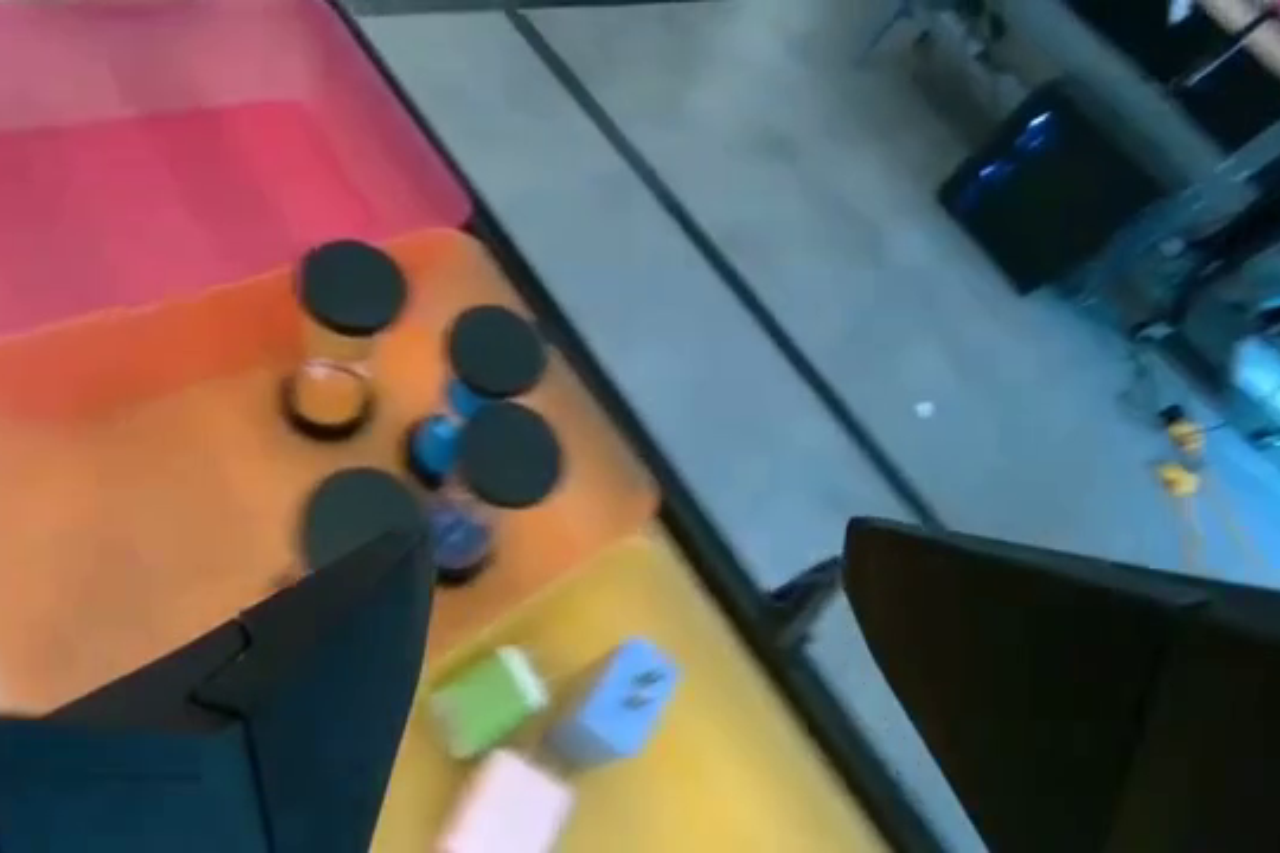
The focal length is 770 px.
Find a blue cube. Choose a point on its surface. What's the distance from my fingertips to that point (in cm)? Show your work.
Where the fingertips would meet: at (651, 556), depth ≈ 10.9 cm
Blue cube: at (605, 730), depth ≈ 31.2 cm
Ahead = object depth − fingertip depth = 31.2 − 10.9 = 20.3 cm
Right of the fingertips ≈ 0.1 cm
Down from the fingertips ≈ 10.5 cm
Distance = √(ahead² + right² + down²) = √(20.3² + 0.1² + 10.5²) = 22.9 cm
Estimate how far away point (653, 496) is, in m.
0.366
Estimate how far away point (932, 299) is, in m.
2.227
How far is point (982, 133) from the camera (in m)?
2.910
